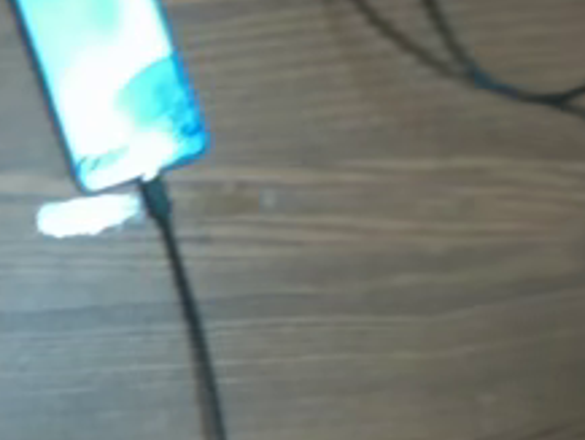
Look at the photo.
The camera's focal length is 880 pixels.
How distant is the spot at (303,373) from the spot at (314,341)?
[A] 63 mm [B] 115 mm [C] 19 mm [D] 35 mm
[C] 19 mm
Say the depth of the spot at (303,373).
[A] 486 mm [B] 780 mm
[A] 486 mm
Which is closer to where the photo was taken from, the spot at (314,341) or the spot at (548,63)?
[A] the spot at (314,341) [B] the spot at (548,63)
[A] the spot at (314,341)
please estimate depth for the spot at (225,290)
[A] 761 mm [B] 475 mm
[B] 475 mm
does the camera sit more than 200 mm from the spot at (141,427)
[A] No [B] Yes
[B] Yes
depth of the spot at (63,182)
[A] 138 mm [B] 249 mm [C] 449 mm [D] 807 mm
[C] 449 mm
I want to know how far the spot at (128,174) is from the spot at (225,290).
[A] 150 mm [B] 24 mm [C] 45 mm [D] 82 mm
[D] 82 mm
